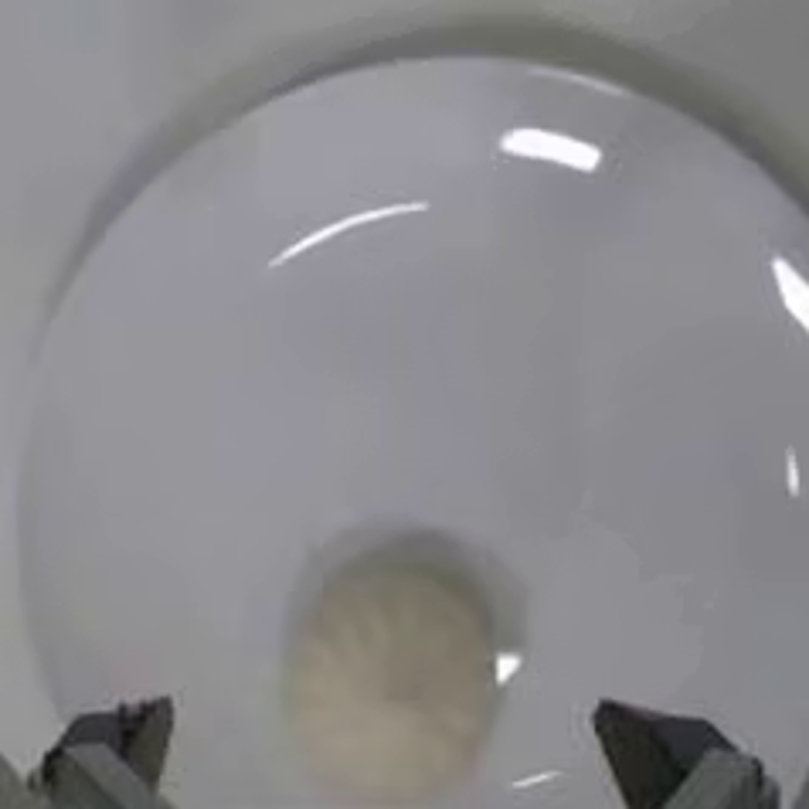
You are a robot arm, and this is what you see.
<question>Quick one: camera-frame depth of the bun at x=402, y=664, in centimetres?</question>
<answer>Approximately 38.2 centimetres.</answer>
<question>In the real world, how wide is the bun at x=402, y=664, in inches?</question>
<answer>2.9 inches or so.</answer>
